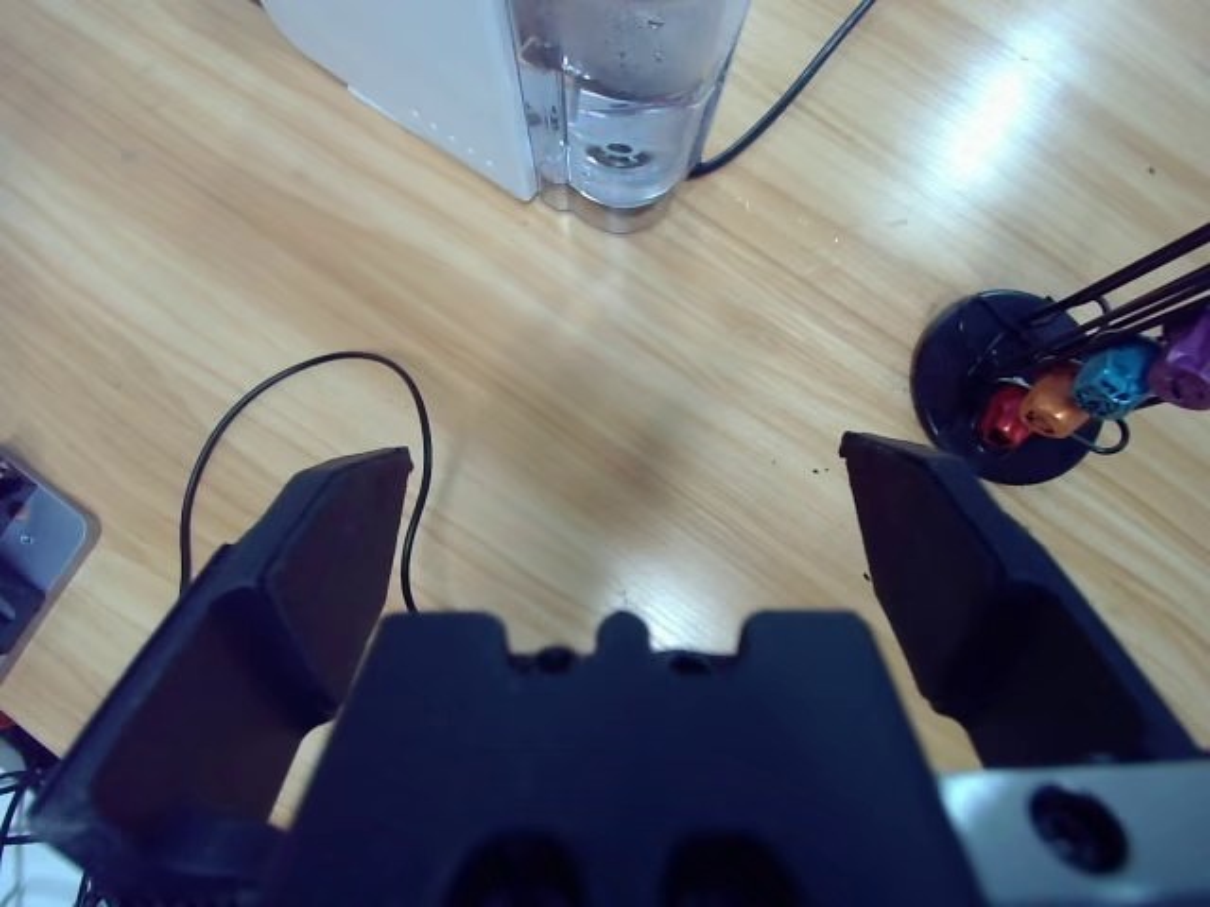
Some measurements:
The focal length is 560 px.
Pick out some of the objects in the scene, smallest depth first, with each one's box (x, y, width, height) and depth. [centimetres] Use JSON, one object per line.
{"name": "colorful coffee capsule", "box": [1074, 336, 87, 83], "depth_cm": 21.6}
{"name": "white coffee machine", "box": [263, 0, 484, 232], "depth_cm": 22.9}
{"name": "colorful coffee capsule", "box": [1019, 363, 70, 75], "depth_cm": 24.6}
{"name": "colorful coffee capsule", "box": [977, 384, 55, 68], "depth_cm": 27.9}
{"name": "black capsule holder", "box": [909, 223, 301, 263], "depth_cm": 31.1}

